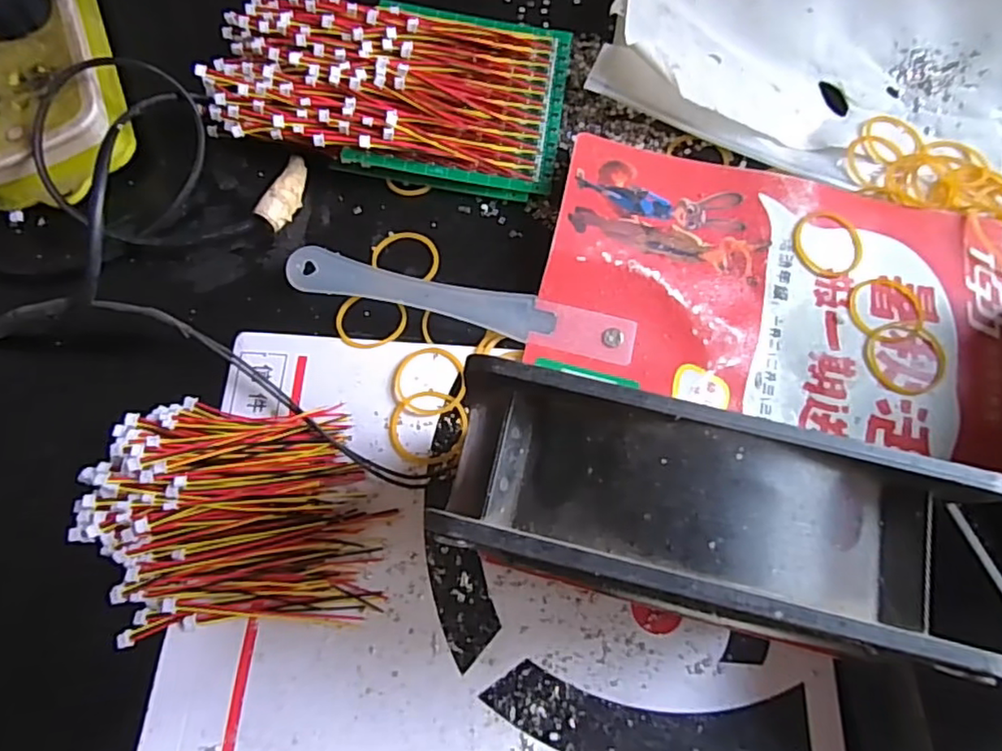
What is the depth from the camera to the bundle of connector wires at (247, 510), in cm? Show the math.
Opposite edges: (71, 514), (390, 514)
True size across the line of sight ≈ 12.1 cm
Size in pixels = 390 - 71 = 319 px
Focal length ≈ 620 px
Distance = focal length · true size / size in pixels = 620 · 12.1 / 319 = 23.5 cm
